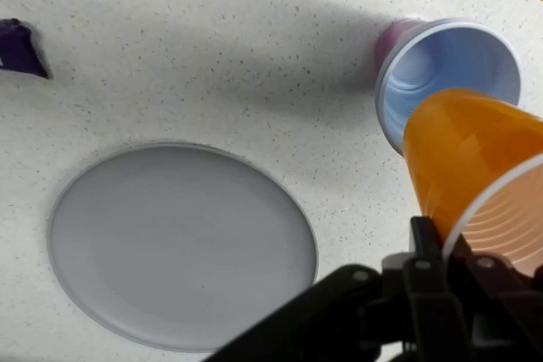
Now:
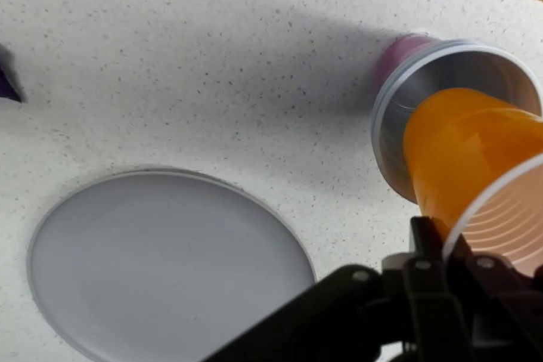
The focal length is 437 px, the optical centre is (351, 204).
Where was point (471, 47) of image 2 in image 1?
[459, 24]
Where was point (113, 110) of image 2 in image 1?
[133, 86]
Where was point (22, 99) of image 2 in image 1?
[48, 75]
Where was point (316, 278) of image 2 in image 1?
[317, 246]
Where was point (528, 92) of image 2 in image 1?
[509, 69]
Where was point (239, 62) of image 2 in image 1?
[250, 43]
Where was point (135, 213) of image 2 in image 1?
[150, 184]
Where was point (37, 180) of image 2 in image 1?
[58, 153]
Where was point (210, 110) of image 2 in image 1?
[222, 87]
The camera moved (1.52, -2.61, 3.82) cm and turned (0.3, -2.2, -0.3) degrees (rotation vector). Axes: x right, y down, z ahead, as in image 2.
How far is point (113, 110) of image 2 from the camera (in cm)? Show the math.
Match in image 1: (133, 86)
Lens distortion: small
With the camera's turn undone = (133, 86) rotated by (-0.3, 2.2, 0.3) degrees = (154, 89)
Shift in x = 154 - 113 = 41 px
Pixels from centre = 154 - 351 = -197 px
Depth = (focal length * move right - pixels from centre * move ahead) / shift = (437 * 1.52 - (-197) * 3.82) / 41 = (664.24 - (-752.54)) / 41 = 1416.78 / 41 = 34.6 cm
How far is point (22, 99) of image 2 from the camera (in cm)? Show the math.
Match in image 1: (48, 75)
Lens distortion: small
With the camera's turn undone = (48, 75) rotated by (-0.3, 2.2, 0.3) degrees = (73, 79)
Shift in x = 73 - 22 = 51 px
Pixels from centre = 73 - 351 = -278 px
Depth = (focal length * move right - pixels from centre * move ahead) / shift = (437 * 1.52 - (-278) * 3.82) / 51 = (664.24 - (-1061.96)) / 51 = 1726.2 / 51 = 33.8 cm
